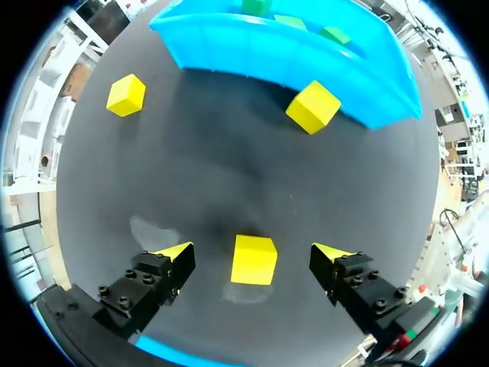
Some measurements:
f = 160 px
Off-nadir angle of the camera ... 1°
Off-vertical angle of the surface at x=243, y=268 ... 88°
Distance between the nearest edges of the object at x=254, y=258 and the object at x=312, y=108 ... 0.09 m
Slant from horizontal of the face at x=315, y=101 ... 2°
